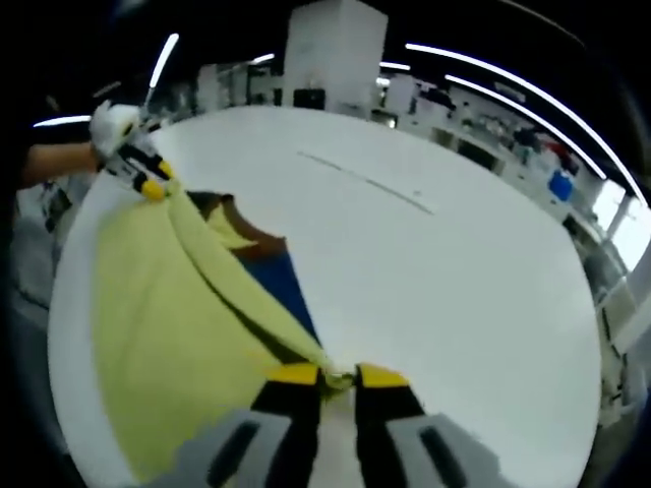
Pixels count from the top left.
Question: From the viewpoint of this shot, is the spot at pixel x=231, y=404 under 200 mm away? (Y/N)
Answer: Y

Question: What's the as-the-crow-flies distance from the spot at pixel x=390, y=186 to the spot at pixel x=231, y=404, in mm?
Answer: 340 mm

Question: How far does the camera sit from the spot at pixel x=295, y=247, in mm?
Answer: 200 mm

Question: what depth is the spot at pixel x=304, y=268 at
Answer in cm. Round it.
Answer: 18 cm

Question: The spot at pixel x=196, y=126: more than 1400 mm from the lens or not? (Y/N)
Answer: N

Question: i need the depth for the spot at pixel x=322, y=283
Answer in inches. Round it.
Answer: 7 in

